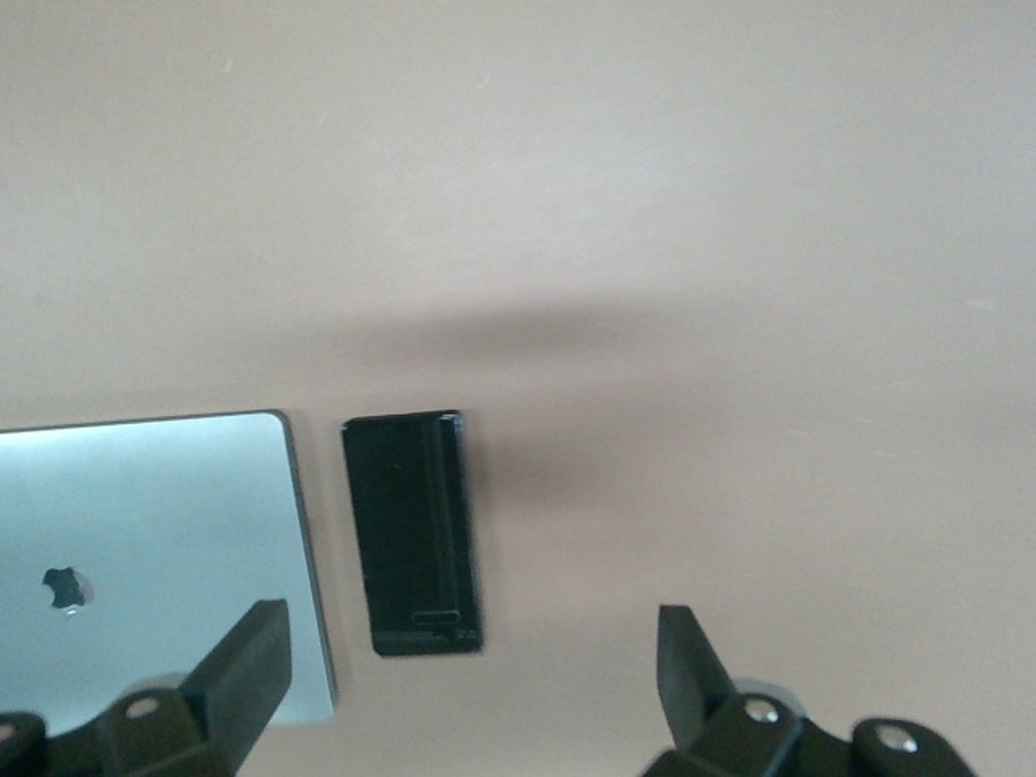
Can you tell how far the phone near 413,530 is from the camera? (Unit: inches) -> The depth is 15.0 in.
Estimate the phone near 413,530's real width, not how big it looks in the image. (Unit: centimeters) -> Looks like 7.0 cm.
